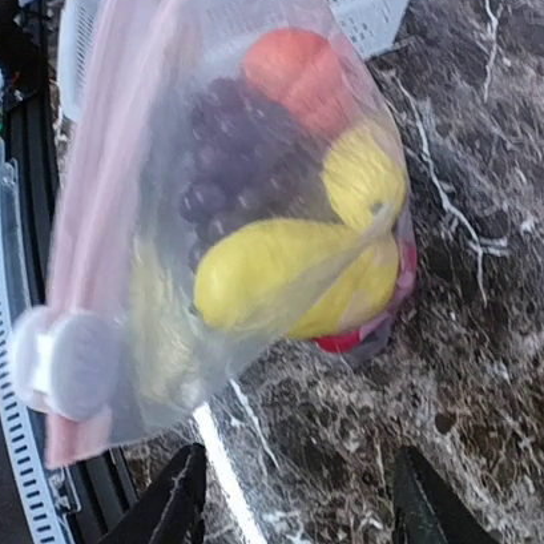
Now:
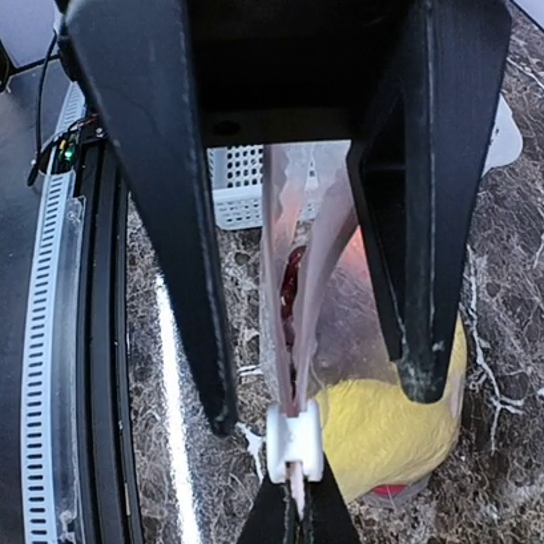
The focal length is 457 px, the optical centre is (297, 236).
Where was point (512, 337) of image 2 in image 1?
[477, 174]
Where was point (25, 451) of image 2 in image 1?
[6, 425]
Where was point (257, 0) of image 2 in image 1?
moved
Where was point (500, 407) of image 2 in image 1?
[482, 252]
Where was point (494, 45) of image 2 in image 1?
moved
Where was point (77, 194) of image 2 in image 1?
[8, 159]
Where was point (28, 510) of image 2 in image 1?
[22, 485]
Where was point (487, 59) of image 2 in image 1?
moved
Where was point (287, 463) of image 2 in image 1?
moved
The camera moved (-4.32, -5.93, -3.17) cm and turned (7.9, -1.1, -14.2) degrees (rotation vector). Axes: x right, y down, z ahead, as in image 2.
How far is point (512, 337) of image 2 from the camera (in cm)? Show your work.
Match in image 1: (477, 174)
Lens distortion: too large to triangulate
Depth ≈ 39.5 cm
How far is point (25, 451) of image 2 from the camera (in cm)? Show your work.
Match in image 1: (6, 425)
Lens distortion: too large to triangulate
Depth ≈ 36.2 cm
